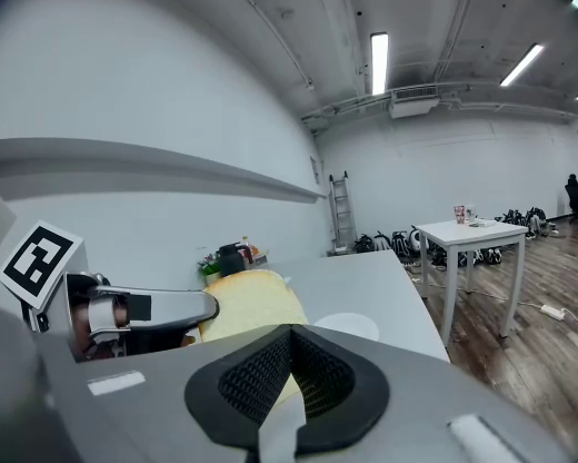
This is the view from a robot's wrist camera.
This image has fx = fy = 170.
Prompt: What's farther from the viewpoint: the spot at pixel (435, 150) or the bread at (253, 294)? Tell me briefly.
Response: The spot at pixel (435, 150), I'd say.

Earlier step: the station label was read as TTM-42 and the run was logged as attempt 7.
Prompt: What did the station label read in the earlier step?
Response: TTM-42

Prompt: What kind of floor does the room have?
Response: The room has a dark wood-look floor.

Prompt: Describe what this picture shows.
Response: A gripper with a square black-and-white marker is at a slice of bread over a white table, in a white-walled room with a small white table, a ladder and gear along the far wall.

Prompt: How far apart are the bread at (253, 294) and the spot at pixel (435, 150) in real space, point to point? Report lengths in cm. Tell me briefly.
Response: 422 centimeters or so.

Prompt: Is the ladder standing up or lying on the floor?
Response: The ladder is standing upright by the wall.

